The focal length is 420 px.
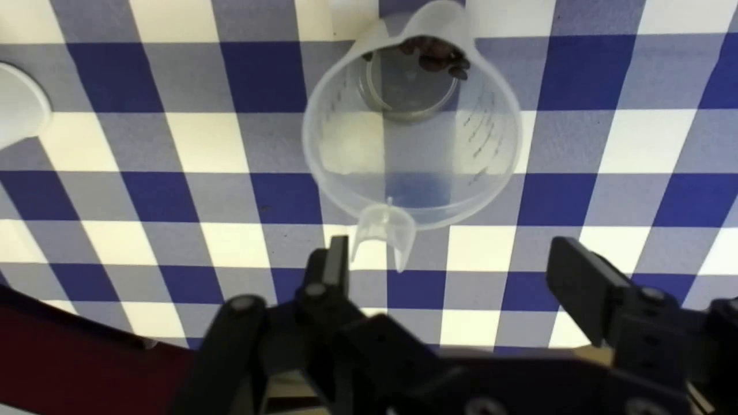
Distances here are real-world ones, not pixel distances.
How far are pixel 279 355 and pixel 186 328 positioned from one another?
0.944 feet

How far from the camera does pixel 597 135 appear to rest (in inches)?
9.79

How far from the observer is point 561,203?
0.274m

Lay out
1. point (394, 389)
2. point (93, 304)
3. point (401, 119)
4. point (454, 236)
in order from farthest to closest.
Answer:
point (93, 304) > point (454, 236) > point (401, 119) > point (394, 389)

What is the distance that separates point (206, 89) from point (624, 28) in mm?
229

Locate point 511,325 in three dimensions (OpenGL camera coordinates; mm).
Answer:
(113, -94, -334)

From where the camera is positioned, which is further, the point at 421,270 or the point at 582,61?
the point at 421,270

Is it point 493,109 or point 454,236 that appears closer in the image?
point 493,109

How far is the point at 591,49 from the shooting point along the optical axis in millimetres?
224

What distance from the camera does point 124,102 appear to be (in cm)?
25.4

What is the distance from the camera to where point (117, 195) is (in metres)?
0.292

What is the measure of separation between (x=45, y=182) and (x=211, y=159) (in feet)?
0.397

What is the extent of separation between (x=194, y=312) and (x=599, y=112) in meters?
0.328

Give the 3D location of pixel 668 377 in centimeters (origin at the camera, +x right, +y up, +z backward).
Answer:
(5.8, -3.3, -8.3)

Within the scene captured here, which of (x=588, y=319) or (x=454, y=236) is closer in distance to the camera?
(x=588, y=319)

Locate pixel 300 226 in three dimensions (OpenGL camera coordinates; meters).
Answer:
(-0.048, -0.014, -0.296)

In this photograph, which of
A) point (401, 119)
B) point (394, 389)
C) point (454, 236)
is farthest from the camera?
point (454, 236)

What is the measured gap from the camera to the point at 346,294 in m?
0.132

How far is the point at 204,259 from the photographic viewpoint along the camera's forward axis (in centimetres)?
31.8

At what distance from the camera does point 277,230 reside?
0.982 feet

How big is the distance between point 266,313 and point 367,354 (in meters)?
0.035

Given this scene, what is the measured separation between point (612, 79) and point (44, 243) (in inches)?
15.73

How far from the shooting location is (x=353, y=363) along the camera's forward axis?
9.4cm
